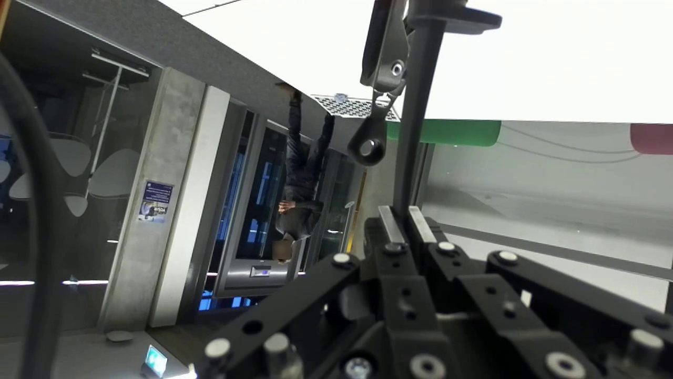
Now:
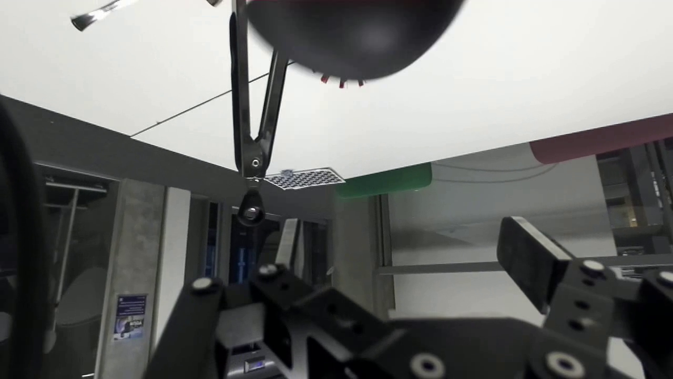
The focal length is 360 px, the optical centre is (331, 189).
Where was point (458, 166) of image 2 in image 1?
[522, 131]
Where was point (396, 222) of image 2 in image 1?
[435, 175]
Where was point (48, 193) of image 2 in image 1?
[93, 65]
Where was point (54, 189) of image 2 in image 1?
[99, 63]
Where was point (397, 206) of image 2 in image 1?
[441, 159]
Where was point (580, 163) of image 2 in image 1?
[668, 160]
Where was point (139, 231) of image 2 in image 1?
[174, 124]
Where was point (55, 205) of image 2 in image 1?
[98, 79]
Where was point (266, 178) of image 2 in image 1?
[316, 97]
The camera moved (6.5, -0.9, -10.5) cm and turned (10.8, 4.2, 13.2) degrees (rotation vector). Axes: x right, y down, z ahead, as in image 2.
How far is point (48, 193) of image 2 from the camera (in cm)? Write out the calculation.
In image 1: (93, 65)
Lens distortion: small
Without the rotation = (93, 65) rotated by (-10.8, -4.2, -13.2) degrees = (47, 193)
Disparity in x = 47 - 48 = -1 px, too small to triangulate
Depth ≈ 435.4 cm
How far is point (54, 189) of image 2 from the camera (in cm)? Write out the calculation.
In image 1: (99, 63)
Lens distortion: small
Without the rotation = (99, 63) rotated by (-10.8, -4.2, -13.2) degrees = (53, 189)
Disparity in x = 53 - 54 = -1 px, too small to triangulate
Depth ≈ 425.3 cm
